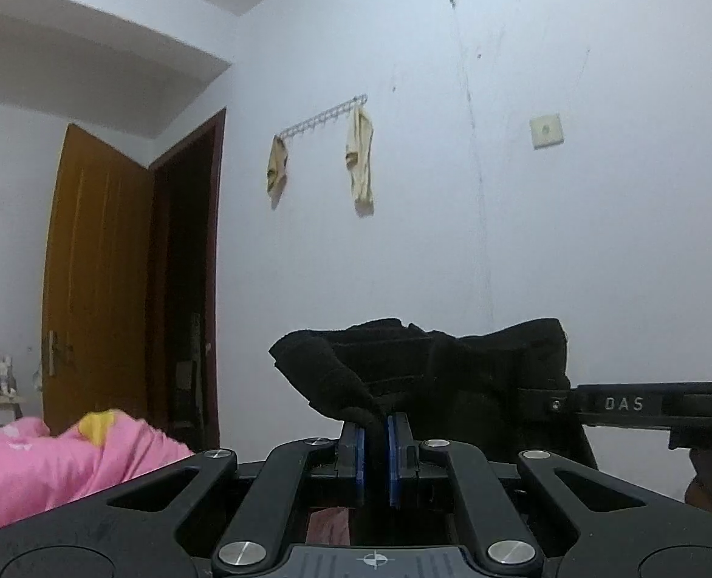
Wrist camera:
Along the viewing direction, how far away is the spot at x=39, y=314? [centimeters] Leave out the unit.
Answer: 189.2
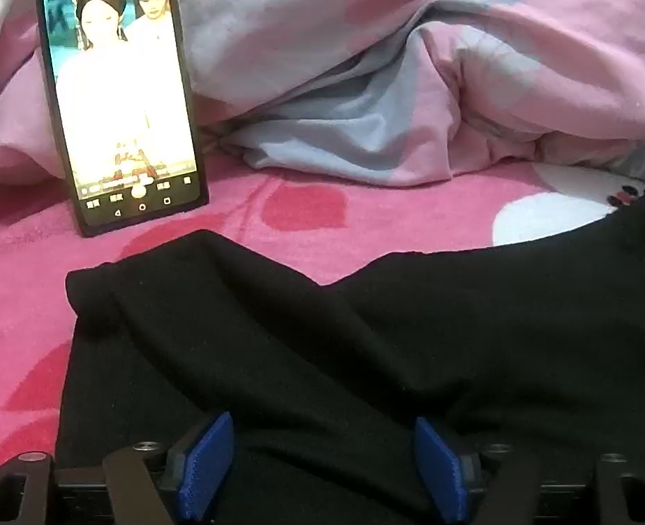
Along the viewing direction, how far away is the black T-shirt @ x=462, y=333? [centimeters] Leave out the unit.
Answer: 15.5
